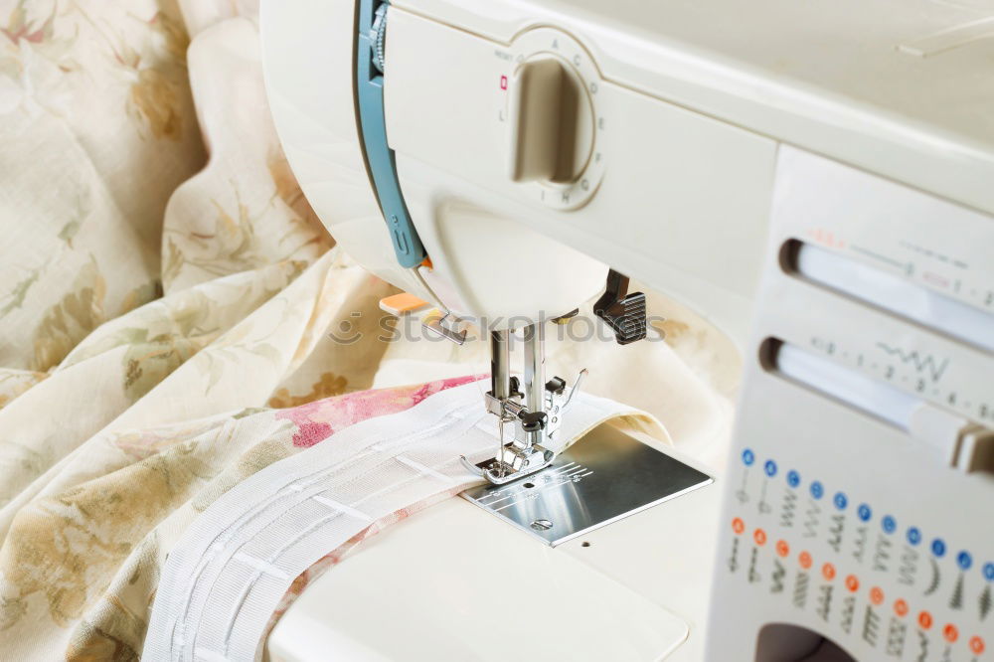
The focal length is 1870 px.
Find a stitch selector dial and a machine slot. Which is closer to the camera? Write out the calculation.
Stitch selector dial: at (553, 119), depth ≈ 47.3 cm
Machine slot: at (841, 384), depth ≈ 42.5 cm
Depths: 42.5 < 47.3
Answer: machine slot
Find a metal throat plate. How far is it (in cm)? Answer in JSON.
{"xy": [589, 487], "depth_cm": 60.1}
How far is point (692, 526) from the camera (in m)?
0.58
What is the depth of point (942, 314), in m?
0.41
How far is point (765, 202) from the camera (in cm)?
43.6
